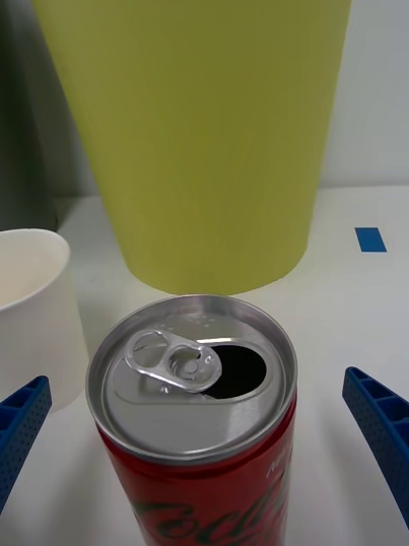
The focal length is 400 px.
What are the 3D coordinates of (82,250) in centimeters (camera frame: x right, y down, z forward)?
(-10.9, -2.1, 35.5)

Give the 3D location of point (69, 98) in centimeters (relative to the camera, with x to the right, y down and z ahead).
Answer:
(-8.1, -10.4, 23.4)

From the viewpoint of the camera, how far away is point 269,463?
9.1 centimetres

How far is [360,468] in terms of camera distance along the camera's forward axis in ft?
0.589

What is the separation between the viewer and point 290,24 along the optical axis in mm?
184

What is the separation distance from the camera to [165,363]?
100mm

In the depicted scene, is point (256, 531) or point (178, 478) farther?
point (256, 531)

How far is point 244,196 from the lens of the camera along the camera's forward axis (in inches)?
9.42

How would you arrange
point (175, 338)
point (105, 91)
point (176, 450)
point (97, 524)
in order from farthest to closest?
point (105, 91)
point (97, 524)
point (175, 338)
point (176, 450)

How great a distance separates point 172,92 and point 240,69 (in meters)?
0.035

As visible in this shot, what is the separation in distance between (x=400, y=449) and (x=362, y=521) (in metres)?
0.082

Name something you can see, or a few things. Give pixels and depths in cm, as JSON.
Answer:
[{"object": "white paper cup", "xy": [12, 318], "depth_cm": 16.6}, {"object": "light green bin", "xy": [193, 95], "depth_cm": 19.6}, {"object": "red can", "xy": [200, 444], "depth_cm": 8.3}]

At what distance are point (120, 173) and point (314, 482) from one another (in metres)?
0.193

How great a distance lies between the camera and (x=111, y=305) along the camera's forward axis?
0.287 meters

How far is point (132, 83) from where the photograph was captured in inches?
7.72

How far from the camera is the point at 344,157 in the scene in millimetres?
397

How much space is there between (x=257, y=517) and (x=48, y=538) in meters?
0.113

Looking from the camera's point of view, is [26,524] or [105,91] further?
[105,91]
